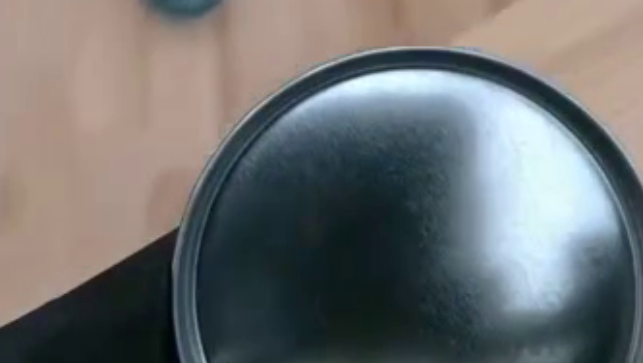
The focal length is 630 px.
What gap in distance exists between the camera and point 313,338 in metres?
0.083

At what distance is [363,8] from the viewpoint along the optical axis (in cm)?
45.7

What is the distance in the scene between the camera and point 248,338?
0.084 meters

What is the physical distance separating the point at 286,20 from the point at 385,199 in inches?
15.30

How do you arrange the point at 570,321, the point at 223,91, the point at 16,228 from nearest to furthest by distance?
the point at 570,321 < the point at 16,228 < the point at 223,91

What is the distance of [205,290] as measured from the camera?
8.5cm

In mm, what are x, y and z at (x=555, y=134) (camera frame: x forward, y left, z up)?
(83, -32, 6)

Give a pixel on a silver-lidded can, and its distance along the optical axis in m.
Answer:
[419, 267], 0.083 m

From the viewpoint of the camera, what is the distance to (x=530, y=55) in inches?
10.99

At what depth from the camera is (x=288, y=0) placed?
0.458 meters

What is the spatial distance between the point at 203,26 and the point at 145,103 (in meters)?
0.071

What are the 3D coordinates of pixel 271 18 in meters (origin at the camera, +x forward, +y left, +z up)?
(0.452, 0.036, 0.119)

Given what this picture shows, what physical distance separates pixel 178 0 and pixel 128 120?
9.1 cm

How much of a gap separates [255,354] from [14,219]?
36.2 cm

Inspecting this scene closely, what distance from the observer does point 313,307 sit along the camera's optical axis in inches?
3.27

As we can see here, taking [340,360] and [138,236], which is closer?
[340,360]

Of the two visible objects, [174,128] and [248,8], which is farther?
[248,8]

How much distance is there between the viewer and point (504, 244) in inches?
3.24
